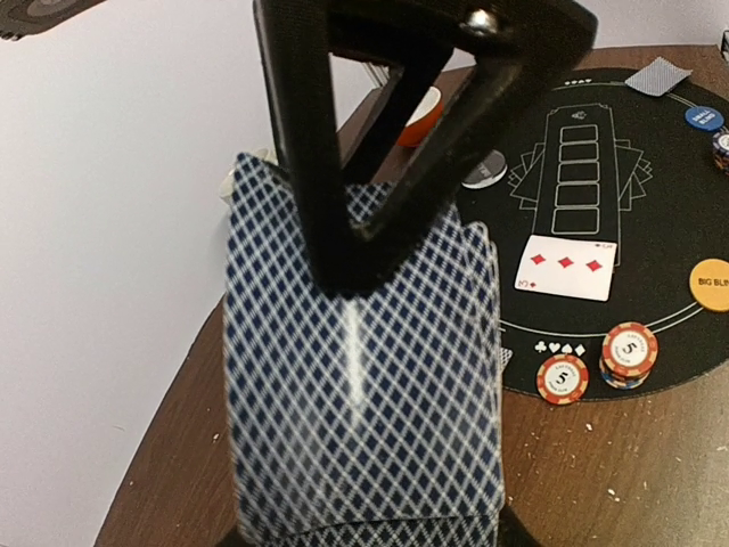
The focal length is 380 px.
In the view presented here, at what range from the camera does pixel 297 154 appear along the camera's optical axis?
0.201 feet

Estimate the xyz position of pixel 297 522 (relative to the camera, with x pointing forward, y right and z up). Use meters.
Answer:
(0.061, -0.014, -0.044)

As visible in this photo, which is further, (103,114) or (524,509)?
(103,114)

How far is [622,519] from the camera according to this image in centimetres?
18.0

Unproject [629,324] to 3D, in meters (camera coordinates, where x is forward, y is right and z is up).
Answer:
(0.226, 0.177, -0.027)

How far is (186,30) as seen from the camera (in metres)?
0.48

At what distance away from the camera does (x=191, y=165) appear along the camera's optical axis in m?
0.53

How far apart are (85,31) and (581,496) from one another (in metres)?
0.77

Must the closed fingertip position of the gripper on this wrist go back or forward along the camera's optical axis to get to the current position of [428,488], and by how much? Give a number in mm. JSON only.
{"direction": "back", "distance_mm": 32}

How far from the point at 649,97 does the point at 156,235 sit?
709 millimetres

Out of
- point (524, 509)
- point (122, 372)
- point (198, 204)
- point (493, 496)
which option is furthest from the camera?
point (198, 204)

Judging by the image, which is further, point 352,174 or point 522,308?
point 522,308

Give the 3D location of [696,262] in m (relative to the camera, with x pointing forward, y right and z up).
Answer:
(0.238, 0.264, 0.018)

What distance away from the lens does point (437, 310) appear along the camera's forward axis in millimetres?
72

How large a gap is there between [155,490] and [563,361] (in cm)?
51.5

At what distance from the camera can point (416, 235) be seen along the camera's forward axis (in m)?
0.08

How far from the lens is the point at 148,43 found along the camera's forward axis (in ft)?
1.44

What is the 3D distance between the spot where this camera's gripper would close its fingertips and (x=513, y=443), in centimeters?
19.8

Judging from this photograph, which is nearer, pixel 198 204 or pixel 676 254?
pixel 676 254

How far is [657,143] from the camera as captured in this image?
320 mm

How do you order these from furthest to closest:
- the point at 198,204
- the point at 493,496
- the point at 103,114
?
the point at 198,204 > the point at 103,114 > the point at 493,496

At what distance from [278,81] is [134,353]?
57.7 cm

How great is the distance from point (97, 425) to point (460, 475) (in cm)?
60.7

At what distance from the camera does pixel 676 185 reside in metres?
0.28

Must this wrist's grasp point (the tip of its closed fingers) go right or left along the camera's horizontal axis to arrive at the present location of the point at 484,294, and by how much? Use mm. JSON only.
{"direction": "right", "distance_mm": 20}

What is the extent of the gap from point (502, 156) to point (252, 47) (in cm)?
48.6

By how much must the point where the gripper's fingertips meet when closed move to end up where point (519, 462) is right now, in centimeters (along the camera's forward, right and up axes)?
(14.8, 10.3, -7.5)
